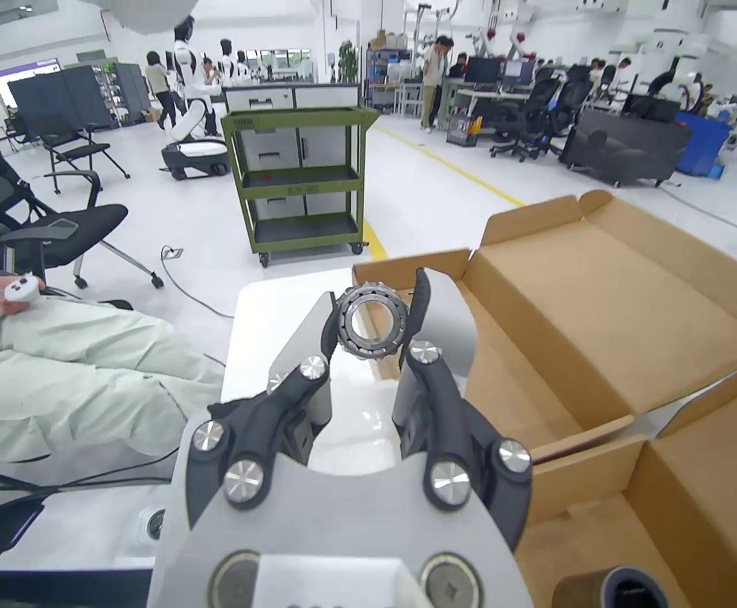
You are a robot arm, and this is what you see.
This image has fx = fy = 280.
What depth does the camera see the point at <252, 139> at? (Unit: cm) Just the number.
151.8
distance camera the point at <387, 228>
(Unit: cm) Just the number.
198.2
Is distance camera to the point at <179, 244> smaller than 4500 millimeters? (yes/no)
Yes
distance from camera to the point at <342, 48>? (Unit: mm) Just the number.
5028
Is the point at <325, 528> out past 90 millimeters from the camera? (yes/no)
No
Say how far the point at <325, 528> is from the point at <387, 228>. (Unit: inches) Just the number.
79.1
